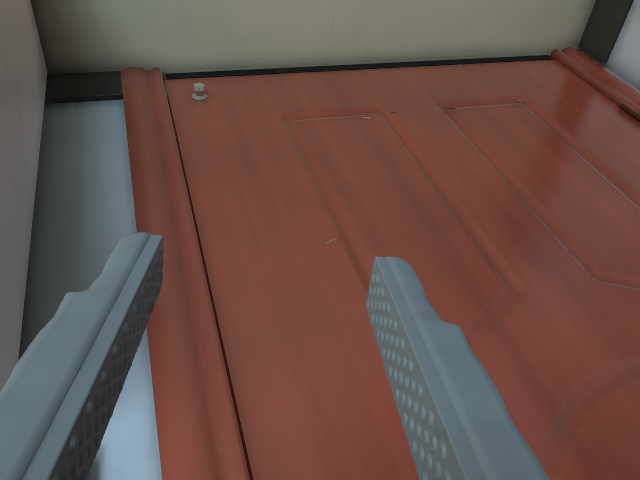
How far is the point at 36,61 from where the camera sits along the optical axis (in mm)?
909

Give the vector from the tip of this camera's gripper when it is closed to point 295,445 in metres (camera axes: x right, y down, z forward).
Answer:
(-0.008, 0.182, 0.367)

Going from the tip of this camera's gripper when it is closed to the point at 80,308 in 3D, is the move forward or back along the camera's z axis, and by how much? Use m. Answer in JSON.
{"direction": "back", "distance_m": 0.050}

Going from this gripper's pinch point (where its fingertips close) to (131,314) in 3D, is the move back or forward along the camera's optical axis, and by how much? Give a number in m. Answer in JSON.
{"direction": "back", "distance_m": 0.043}

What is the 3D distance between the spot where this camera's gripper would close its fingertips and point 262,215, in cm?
62.3

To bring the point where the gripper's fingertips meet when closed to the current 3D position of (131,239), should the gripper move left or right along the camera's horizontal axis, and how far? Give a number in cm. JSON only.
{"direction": "left", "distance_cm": 3.5}

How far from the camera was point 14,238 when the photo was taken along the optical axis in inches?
24.07

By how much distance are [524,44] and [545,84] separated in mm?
139

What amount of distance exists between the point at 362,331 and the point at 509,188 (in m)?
0.390

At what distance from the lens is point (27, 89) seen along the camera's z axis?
2.627 feet

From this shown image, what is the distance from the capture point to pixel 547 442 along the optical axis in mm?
563

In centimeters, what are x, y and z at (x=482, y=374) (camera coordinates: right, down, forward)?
(3.3, 2.7, 11.6)

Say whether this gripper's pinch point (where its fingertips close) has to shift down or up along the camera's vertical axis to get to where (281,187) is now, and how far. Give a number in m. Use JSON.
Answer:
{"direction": "up", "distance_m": 0.086}

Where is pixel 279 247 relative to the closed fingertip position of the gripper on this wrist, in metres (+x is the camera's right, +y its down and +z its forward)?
(-0.037, 0.000, 0.572)

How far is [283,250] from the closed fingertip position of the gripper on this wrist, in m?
0.569

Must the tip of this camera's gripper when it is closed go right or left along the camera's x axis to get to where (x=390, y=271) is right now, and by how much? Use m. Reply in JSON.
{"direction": "right", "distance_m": 0.034}

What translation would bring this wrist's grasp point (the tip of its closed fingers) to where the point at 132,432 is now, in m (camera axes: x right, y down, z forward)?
(-0.158, 0.169, 0.363)

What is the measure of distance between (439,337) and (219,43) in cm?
104.1

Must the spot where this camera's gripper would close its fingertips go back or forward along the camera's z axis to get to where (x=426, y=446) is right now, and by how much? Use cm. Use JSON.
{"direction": "back", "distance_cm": 6.0}

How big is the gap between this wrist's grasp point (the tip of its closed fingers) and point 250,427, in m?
0.416
